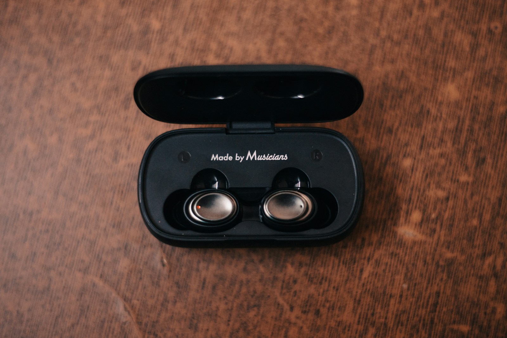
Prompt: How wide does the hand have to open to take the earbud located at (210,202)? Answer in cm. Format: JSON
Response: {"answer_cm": 1.8}

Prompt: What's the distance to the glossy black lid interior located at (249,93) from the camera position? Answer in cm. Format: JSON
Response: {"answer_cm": 19.2}

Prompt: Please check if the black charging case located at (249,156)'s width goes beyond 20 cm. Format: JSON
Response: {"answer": false}

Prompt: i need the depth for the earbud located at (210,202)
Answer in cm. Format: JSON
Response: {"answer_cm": 19.1}

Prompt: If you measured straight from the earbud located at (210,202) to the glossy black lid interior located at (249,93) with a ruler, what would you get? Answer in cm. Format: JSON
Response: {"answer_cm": 4.0}

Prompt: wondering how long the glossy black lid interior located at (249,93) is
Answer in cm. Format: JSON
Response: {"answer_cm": 7.8}

